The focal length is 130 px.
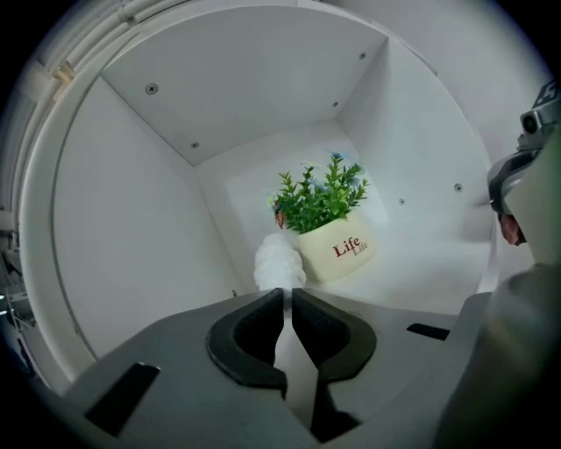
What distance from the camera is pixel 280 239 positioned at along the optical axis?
0.154 meters

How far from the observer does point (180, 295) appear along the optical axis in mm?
89

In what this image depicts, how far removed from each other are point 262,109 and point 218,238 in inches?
9.91

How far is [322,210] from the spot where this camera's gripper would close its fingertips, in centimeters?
10.2

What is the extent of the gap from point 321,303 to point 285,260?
64 millimetres

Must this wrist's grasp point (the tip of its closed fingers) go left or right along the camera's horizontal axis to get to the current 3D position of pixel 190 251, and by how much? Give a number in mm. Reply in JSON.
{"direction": "left", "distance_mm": 117}

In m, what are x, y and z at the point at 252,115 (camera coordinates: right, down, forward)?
(-0.056, -0.195, 0.195)

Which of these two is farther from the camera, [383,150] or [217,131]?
[383,150]

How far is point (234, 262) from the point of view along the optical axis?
244mm

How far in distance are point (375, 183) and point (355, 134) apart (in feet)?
0.435

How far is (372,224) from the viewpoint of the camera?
0.281 meters

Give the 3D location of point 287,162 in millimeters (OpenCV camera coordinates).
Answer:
(8, -130, 267)

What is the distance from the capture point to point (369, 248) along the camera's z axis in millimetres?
166

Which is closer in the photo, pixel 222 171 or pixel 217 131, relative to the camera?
pixel 217 131

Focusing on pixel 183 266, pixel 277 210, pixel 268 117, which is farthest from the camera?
pixel 268 117

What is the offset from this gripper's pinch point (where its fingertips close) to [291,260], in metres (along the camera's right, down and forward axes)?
(0.001, -0.016, 0.024)

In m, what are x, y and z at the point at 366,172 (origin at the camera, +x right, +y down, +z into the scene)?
(0.210, -0.130, 0.289)

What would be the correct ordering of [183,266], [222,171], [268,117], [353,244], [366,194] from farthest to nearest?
1. [366,194]
2. [222,171]
3. [268,117]
4. [353,244]
5. [183,266]

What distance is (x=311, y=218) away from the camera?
18.1cm

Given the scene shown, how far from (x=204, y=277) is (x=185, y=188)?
5.56 inches

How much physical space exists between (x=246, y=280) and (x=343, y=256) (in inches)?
7.23

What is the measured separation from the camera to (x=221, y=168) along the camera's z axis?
251mm

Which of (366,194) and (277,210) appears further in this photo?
(366,194)

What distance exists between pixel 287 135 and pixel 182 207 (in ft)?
0.850

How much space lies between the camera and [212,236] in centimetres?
21.4

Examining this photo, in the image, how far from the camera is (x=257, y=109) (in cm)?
18.7
